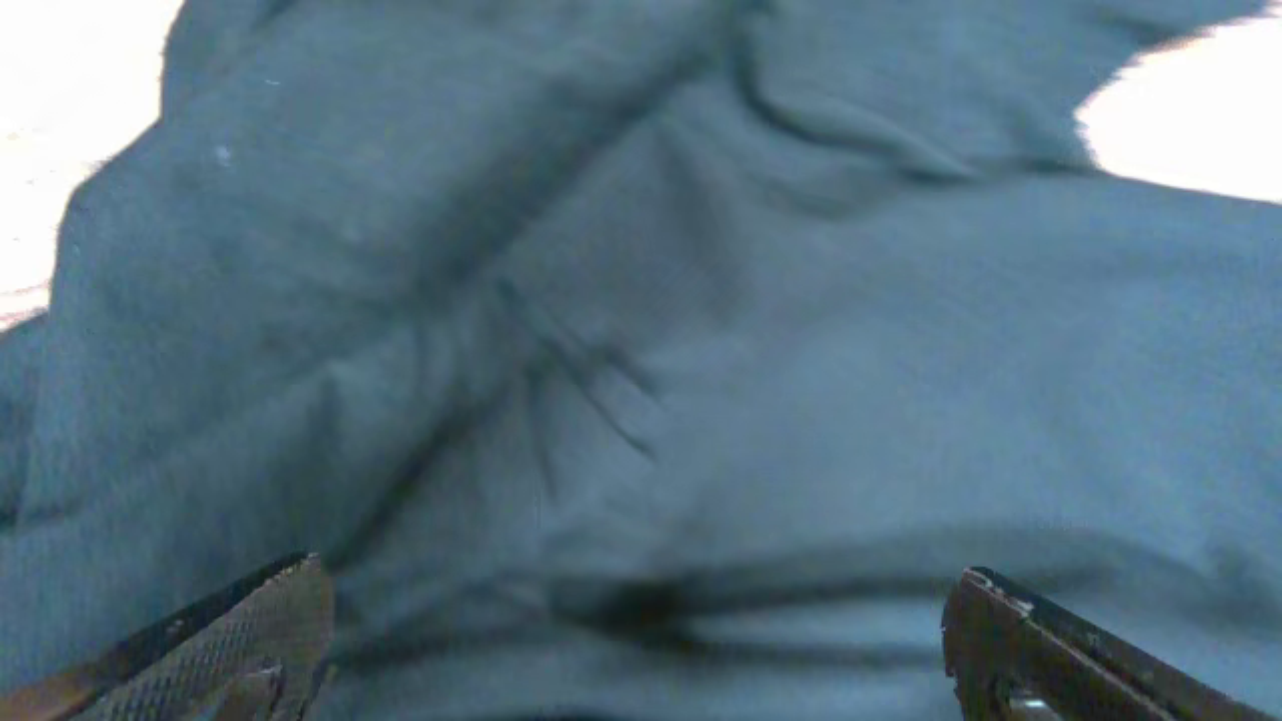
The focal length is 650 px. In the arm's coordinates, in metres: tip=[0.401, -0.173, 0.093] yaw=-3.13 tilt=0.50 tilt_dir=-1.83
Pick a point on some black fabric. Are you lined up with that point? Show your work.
Black fabric: pixel (648, 317)
Where the gripper would land: (591, 484)
Gap right in the picture ≈ 0.016 m
Gap up in the picture ≈ 0.050 m
Picture right, in the arm's axes = (cos(yaw), sin(yaw)) = (cos(-3.13), sin(-3.13)) = (-1.000, -0.012)
Picture up, in the arm's axes = (-sin(yaw), cos(yaw)) = (0.012, -1.000)
Move = gap right × picture right + gap up × picture up = 0.016 × (-1.000, -0.012) + 0.050 × (0.012, -1.000) = (-0.015, -0.050) m
Target = tip + move = (0.401, -0.173) + (-0.015, -0.050) = (0.386, -0.223) m
Length of the move = √((-0.015)² + (-0.050)²) = 0.052 m
Lined up (within 0.02 m)? 0.052 ≥ 0.02, so no
